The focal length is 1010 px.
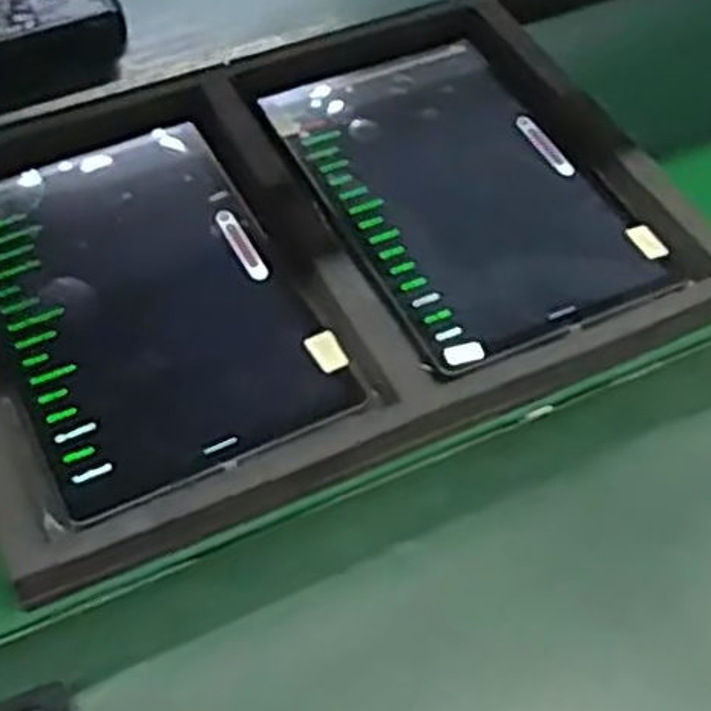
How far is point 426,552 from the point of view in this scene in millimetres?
490

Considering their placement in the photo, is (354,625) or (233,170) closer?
(354,625)

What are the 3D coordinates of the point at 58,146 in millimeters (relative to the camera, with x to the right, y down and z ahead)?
(-190, -134, 641)

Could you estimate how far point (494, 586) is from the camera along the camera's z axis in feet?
1.579

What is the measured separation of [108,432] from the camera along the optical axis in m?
0.514

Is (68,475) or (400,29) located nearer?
(68,475)

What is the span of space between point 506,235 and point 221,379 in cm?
19.6

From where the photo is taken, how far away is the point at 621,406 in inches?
21.81

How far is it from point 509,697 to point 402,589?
0.068 meters

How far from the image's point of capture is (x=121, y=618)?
45.8 cm

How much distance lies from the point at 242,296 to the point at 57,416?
12.4 cm

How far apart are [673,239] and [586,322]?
0.083 m

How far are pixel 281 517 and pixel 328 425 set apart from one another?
5.6 cm

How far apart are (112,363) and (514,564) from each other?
23.4cm

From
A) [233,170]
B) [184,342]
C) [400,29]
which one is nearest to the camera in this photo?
[184,342]

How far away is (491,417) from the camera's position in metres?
0.547

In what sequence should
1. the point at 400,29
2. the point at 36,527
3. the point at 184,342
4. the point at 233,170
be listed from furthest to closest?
the point at 400,29 > the point at 233,170 > the point at 184,342 > the point at 36,527

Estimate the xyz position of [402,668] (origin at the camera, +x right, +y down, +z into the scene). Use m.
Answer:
(0.021, 0.143, 0.463)

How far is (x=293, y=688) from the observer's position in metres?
0.456

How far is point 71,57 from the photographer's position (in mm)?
707

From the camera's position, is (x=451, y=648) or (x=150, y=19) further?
(x=150, y=19)

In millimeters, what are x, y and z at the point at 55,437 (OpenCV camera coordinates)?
(-152, 42, 507)

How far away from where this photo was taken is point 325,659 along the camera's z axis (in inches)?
18.24
